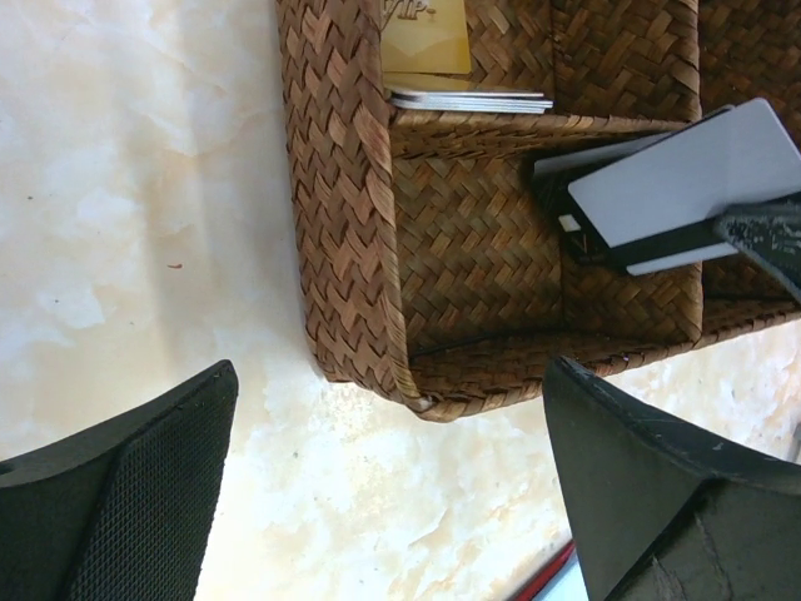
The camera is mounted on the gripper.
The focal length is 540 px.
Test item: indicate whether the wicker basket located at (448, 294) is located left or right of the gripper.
Right for the wicker basket.
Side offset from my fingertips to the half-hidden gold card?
It comes to 1.5 cm right.
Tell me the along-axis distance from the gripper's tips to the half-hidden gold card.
Approx. 16.8 cm.
